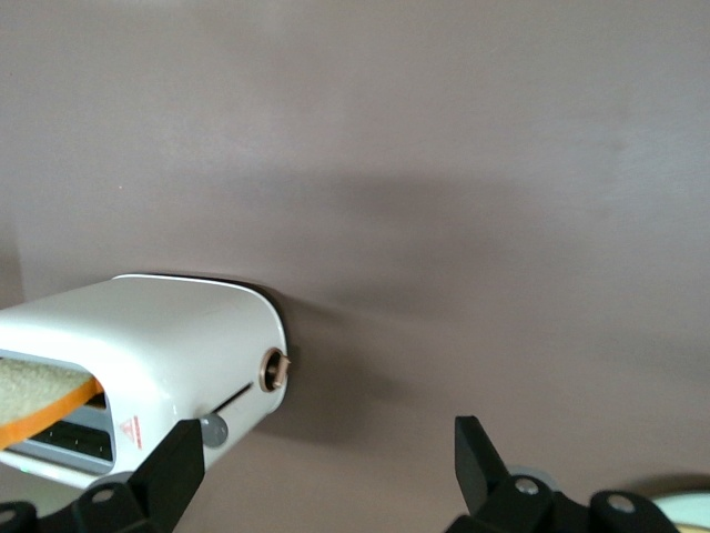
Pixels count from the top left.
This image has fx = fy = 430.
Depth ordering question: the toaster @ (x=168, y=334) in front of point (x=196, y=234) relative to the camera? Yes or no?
Yes.
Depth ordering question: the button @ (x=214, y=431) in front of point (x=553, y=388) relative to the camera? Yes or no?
Yes.
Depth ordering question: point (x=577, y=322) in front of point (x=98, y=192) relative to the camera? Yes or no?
Yes.
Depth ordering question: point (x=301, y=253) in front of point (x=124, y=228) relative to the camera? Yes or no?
Yes.
